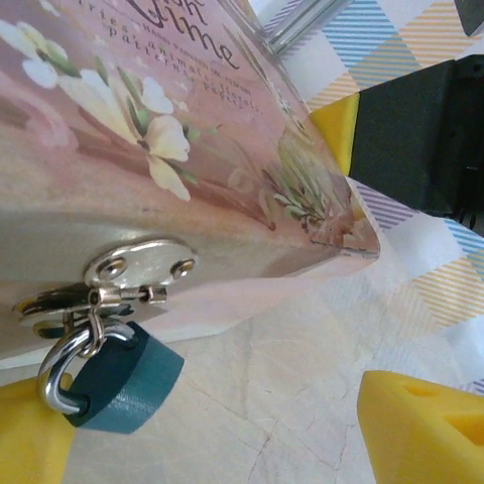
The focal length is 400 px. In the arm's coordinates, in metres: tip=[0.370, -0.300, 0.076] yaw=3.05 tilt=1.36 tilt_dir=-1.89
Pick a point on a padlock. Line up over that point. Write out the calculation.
Padlock: pixel (122, 385)
Where the gripper would land: (86, 452)
Offset right in the image ≈ -0.026 m (as if seen from straight overhead; perspective puts the point's pixel right of the landing spot)
Offset up in the image ≈ -0.007 m (as if seen from straight overhead; perspective puts the point's pixel above the landing spot)
Image right, in the arm's axes = (cos(yaw), sin(yaw)) = (cos(3.05), sin(3.05)) = (-0.996, 0.091)
Image up, in the arm's axes = (-sin(yaw), cos(yaw)) = (-0.091, -0.996)
Move = offset right × image right + offset up × image up = -0.026 × (-0.996, 0.091) + (-0.007) × (-0.091, -0.996) = (0.027, 0.005) m
Goal = tip + move = (0.370, -0.300) + (0.027, 0.005) = (0.397, -0.295) m
Distance to move = √(0.027² + 0.005²) = 0.027 m
Lined up already (within 0.02 m)? 0.027 ≥ 0.02, so no
